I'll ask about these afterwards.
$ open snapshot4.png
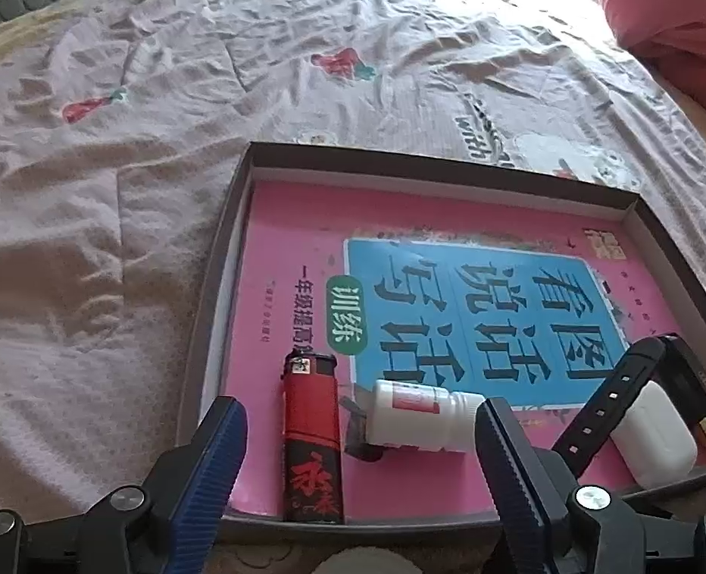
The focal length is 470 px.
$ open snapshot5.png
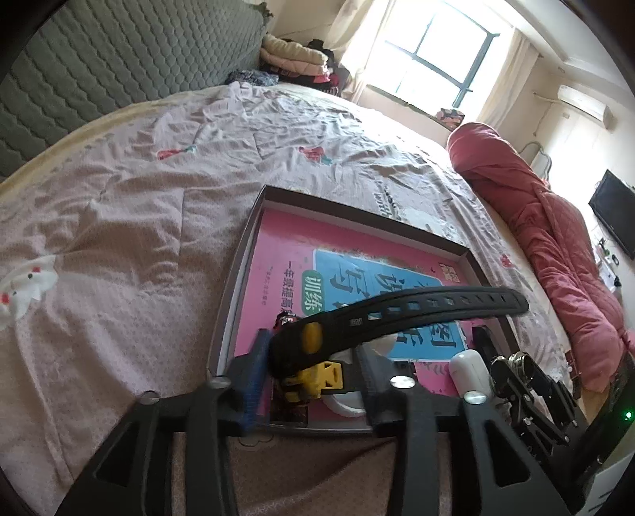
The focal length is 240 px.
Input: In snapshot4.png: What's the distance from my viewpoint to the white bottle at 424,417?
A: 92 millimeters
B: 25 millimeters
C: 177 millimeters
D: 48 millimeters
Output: C: 177 millimeters
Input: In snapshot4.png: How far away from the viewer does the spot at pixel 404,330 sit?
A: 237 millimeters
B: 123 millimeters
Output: A: 237 millimeters
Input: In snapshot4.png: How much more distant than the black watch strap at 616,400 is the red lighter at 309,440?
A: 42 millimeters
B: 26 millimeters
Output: A: 42 millimeters
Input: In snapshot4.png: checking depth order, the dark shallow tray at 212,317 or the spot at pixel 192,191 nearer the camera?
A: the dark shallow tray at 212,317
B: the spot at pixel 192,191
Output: A: the dark shallow tray at 212,317
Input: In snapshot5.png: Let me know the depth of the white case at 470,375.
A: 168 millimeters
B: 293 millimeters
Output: A: 168 millimeters
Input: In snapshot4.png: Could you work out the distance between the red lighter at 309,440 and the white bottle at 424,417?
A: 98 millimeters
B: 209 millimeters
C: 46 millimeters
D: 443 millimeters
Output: C: 46 millimeters
